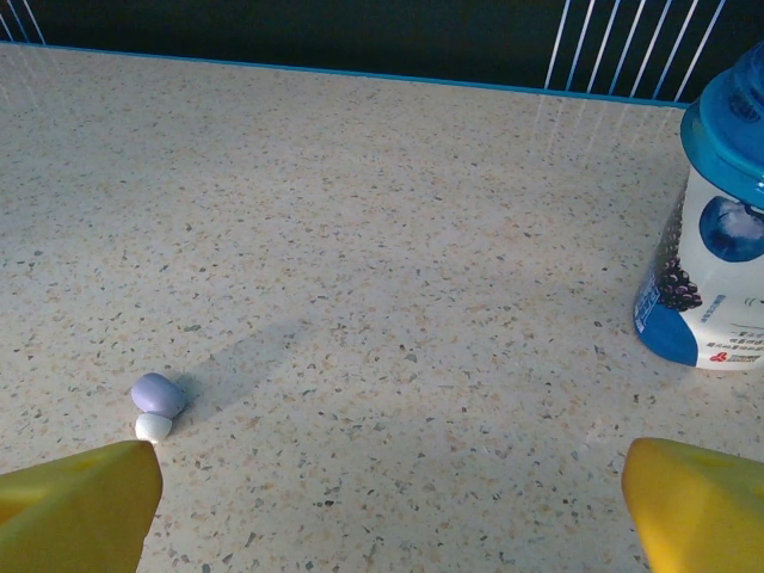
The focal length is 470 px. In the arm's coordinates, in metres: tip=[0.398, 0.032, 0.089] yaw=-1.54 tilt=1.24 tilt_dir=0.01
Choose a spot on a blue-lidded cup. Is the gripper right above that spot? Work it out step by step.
Blue-lidded cup: pixel (715, 239)
Where the gripper would land: (383, 570)
Error right in the picture ≈ 0.111 m
Error up in the picture ≈ 0.081 m
Picture right, in the arm's axes = (cos(yaw), sin(yaw)) = (cos(-1.54), sin(-1.54)) = (0.031, -1.000)
Picture up, in the arm's axes = (-sin(yaw), cos(yaw)) = (1.000, 0.031)
Move = error right × picture right + error up × picture up = 0.111 × (0.031, -1.000) + 0.081 × (1.000, 0.031) = (0.084, -0.108) m
Target = tip + move = (0.398, 0.032) + (0.084, -0.108) = (0.482, -0.076) m
Length of the move = √(0.084² + (-0.108)²) = 0.137 m
Lined up (within 0.02 m)? 0.137 ≥ 0.02, so no
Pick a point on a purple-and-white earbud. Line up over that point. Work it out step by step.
Purple-and-white earbud: pixel (155, 400)
Where the gripper would land: (383, 570)
Error right in the picture ≈ -0.086 m
Error up in the picture ≈ 0.055 m
Picture right, in the arm's axes = (cos(yaw), sin(yaw)) = (cos(-1.54), sin(-1.54)) = (0.031, -1.000)
Picture up, in the arm's axes = (-sin(yaw), cos(yaw)) = (1.000, 0.031)
Move = error right × picture right + error up × picture up = -0.086 × (0.031, -1.000) + 0.055 × (1.000, 0.031) = (0.052, 0.088) m
Target = tip + move = (0.398, 0.032) + (0.052, 0.088) = (0.450, 0.120) m
Length of the move = √(0.052² + 0.088²) = 0.102 m
Lined up before moving (within 0.02 m)? 0.102 ≥ 0.02, so no
